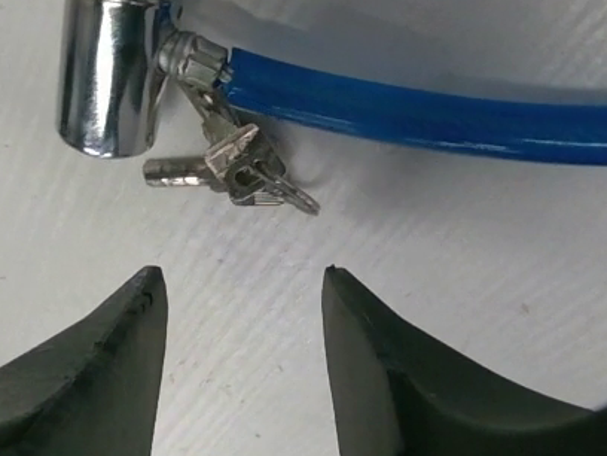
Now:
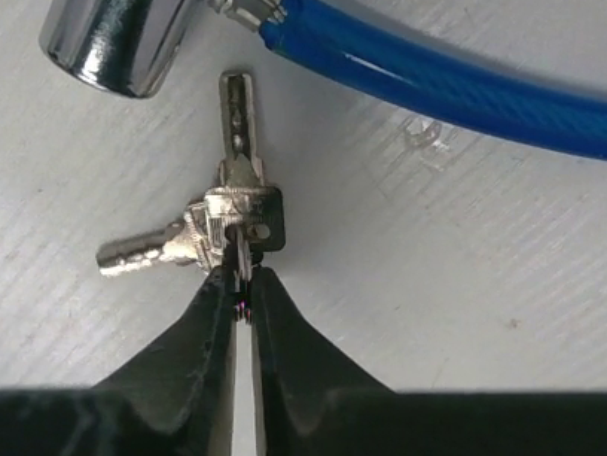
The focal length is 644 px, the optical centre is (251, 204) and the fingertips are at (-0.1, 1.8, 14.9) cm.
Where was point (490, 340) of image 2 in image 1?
[504, 324]
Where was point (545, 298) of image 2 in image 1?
[552, 285]
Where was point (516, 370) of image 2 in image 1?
[540, 351]
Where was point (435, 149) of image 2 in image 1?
[402, 155]
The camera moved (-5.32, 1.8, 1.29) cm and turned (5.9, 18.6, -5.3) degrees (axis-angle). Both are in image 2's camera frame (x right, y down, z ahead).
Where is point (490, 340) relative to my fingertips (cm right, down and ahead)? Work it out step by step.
Match in image 1: (504, 324)
Lens distortion: small
With the camera's turn undone = (504, 324) rotated by (-5.9, -18.6, 5.3) degrees = (272, 397)
Disparity in x = 272 - 490 = -218 px
Pixels from centre = 272 - 251 = 21 px
Depth = (focal length * move right - pixels from centre * move ahead) / disparity = (644 * (-5.32) - 21 * 1.29) / (-218) = (-3426.08 - 27.09) / (-218) = -3453.17 / (-218) = 15.8 cm
Right of the camera = (x - centre x) * depth / focal length = (490 - 251) * 15.8 / 644 = 5.9 cm
Down from the camera = (y - centre y) * depth / focal length = (340 - 204) * 15.8 / 644 = 3.3 cm
From the fingertips = (right, down, depth) - fingertips = (5.9, 3.3, 15.8) - (-0.1, 1.8, 14.9) = (6.0, 1.5, 0.9) cm
Would the fingertips close on that exact spot? no
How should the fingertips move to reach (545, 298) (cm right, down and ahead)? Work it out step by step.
Match in image 1: (552, 285)
Lens distortion: small
With the camera's turn undone = (552, 285) rotated by (-5.9, -18.6, 5.3) degrees = (316, 360)
Disparity in x = 316 - 545 = -229 px
Pixels from centre = 316 - 251 = 65 px
Depth = (focal length * move right - pixels from centre * move ahead) / disparity = (644 * (-5.32) - 65 * 1.29) / (-229) = (-3426.08 - 83.85) / (-229) = -3509.93 / (-229) = 15.3 cm
Right of the camera = (x - centre x) * depth / focal length = (545 - 251) * 15.3 / 644 = 7.0 cm
Down from the camera = (y - centre y) * depth / focal length = (298 - 204) * 15.3 / 644 = 2.2 cm
From the fingertips = (right, down, depth) - fingertips = (7.0, 2.2, 15.3) - (-0.1, 1.8, 14.9) = (7.1, 0.4, 0.4) cm
Would the fingertips close on that exact spot? no
